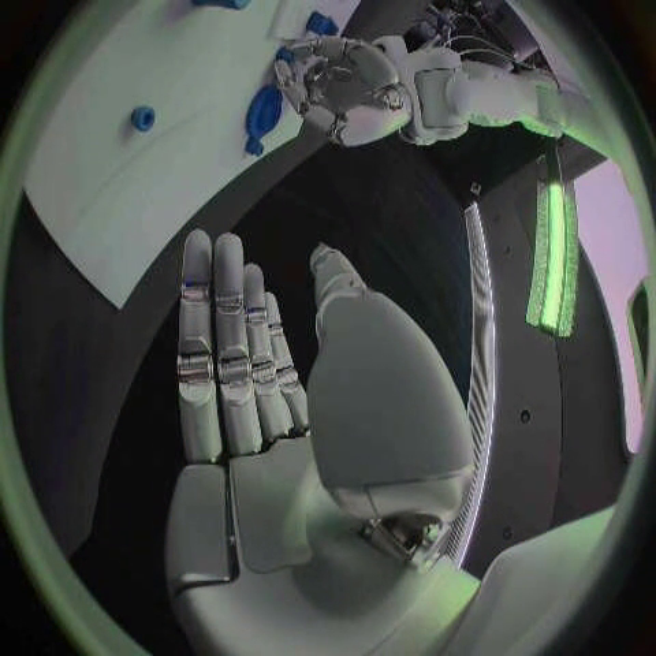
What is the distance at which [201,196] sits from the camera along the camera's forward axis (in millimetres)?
177

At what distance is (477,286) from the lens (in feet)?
6.044

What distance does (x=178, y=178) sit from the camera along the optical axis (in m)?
0.125

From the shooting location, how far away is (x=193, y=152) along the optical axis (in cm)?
12.1

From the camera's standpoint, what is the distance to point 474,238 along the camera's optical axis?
202.3 centimetres

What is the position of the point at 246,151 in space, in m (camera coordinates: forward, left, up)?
(0.197, 0.107, 0.194)

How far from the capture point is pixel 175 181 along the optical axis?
0.403 feet

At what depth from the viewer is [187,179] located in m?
0.138

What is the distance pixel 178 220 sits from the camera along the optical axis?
0.160 m

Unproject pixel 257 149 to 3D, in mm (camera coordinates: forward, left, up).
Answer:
(197, 91, 193)

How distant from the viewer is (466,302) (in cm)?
166.6

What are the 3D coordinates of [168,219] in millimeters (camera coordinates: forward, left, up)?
(143, 168, 93)

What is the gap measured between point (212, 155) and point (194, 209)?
60 millimetres
